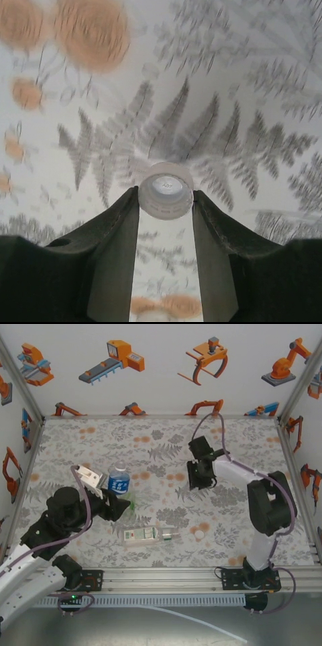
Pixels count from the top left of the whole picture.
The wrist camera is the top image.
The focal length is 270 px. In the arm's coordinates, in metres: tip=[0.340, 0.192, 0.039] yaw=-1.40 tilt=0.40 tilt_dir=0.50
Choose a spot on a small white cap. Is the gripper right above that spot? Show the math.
Small white cap: at (166, 191)
Where the gripper would land: (165, 195)
Gap right in the picture ~ 0.002 m
Gap up in the picture ~ 0.012 m
Picture right, in the arm's axes = (cos(yaw), sin(yaw)) = (cos(-1.40), sin(-1.40)) = (0.170, -0.985)
Picture up, in the arm's axes = (-sin(yaw), cos(yaw)) = (0.985, 0.170)
Move = gap right * picture right + gap up * picture up = 0.002 * (0.170, -0.985) + 0.012 * (0.985, 0.170) = (0.012, 0.000) m
Target = tip + move = (0.340, 0.192) + (0.012, 0.000) = (0.352, 0.192) m
Length of the move = sqrt(0.012**2 + 0.000**2) = 0.012 m
Lined up (within 0.02 m)? 0.012 < 0.02, so yes
